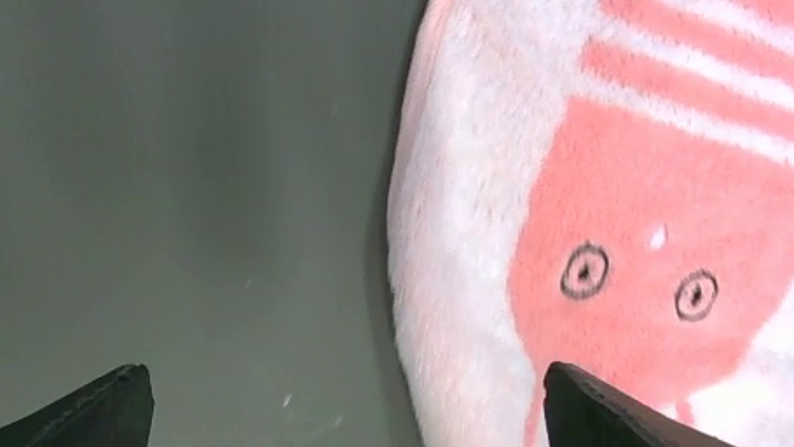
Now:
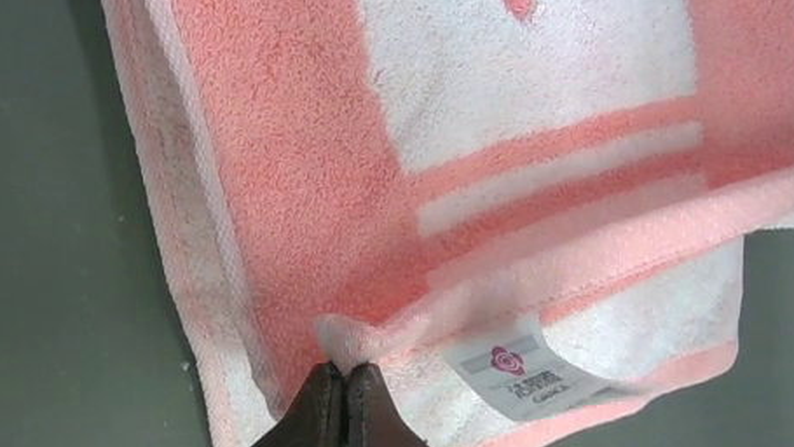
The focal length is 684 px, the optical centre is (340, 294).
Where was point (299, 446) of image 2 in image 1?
on the gripper
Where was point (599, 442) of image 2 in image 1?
out of view
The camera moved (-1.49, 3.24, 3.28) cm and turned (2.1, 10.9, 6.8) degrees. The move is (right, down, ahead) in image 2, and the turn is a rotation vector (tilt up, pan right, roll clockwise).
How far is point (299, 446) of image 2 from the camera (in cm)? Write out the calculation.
Same point in image 1: it moves with the camera, so can't triangulate
Depth ≈ 9.7 cm
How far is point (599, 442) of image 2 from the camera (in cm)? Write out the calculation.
Same point in image 1: out of view, so can't triangulate
Depth ≈ 28.9 cm
